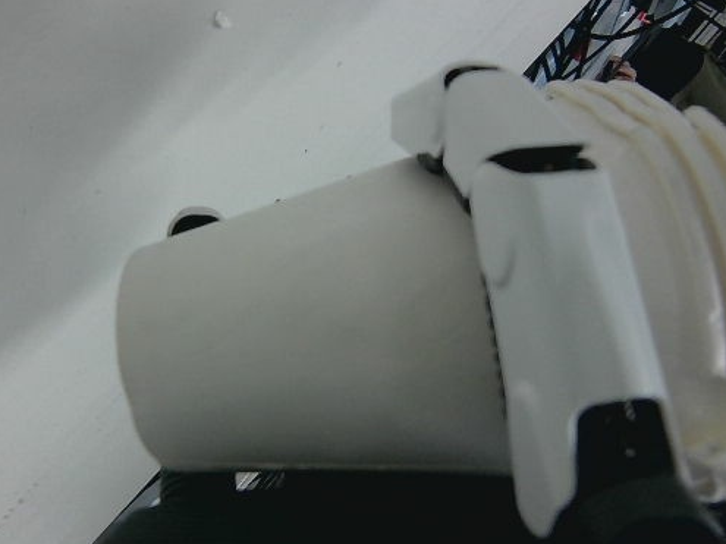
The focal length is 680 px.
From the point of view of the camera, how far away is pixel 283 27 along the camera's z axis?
0.294m

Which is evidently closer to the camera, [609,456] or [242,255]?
[609,456]

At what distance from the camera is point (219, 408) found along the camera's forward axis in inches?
4.65

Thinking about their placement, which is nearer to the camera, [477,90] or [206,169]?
[477,90]

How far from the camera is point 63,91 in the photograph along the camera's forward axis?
0.219 meters

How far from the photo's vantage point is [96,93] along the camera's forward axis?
0.756 ft

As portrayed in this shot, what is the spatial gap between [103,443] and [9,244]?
0.697 feet

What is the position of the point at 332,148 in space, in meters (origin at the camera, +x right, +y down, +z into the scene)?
(-0.019, -0.076, 0.415)

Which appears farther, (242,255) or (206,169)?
(206,169)

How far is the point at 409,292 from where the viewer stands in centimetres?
10.9

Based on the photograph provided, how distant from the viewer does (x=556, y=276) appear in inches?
3.13

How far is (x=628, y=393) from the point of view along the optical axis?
7.6cm

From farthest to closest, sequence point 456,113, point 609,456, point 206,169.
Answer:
1. point 206,169
2. point 456,113
3. point 609,456

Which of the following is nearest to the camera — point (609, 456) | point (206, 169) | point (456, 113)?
point (609, 456)

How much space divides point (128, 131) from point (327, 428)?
182 millimetres

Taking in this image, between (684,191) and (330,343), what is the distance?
0.189 feet

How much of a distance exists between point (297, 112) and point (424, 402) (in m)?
0.268

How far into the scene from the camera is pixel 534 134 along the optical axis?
0.090 metres

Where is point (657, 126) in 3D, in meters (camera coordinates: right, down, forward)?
(0.045, -0.022, 0.104)

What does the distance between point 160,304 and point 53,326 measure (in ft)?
0.664

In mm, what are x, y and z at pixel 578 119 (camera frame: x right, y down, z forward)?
(34, -24, 109)

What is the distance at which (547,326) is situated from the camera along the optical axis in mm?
80
